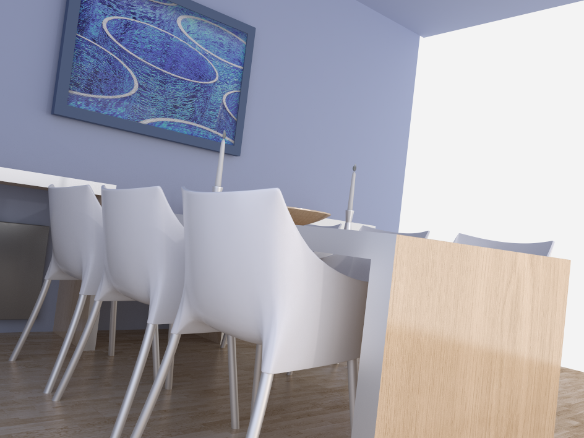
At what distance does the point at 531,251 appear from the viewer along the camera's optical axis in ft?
7.69

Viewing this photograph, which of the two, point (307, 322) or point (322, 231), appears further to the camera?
point (322, 231)

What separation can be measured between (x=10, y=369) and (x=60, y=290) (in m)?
0.82

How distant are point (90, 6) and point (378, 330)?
2.62 meters

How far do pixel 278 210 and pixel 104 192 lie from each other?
853 mm

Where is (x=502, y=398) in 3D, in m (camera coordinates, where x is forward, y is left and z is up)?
(1.68, -0.64, -0.54)

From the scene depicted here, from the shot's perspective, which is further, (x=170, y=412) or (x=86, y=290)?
(x=86, y=290)

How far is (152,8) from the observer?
328 cm

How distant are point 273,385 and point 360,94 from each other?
2.88 meters

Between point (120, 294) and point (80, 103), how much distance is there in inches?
57.1

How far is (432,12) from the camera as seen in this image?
4606 mm

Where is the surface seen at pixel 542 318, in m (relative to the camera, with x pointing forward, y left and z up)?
(1.84, -0.83, -0.33)

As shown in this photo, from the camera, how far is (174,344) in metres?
1.58

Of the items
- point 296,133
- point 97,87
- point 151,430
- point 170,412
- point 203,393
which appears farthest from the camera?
point 296,133

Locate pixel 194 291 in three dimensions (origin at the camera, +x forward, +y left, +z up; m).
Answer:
(1.49, 0.26, -0.20)

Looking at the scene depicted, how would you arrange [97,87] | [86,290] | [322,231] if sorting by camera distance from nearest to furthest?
[322,231]
[86,290]
[97,87]

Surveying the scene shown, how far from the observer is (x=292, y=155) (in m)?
4.17

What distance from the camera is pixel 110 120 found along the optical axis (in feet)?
10.3

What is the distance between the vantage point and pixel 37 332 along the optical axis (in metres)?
2.99

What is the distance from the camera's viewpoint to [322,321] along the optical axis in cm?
137

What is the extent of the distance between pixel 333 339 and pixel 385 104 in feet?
12.4

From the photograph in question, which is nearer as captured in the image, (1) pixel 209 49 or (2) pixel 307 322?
(2) pixel 307 322

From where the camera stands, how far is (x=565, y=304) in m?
1.95
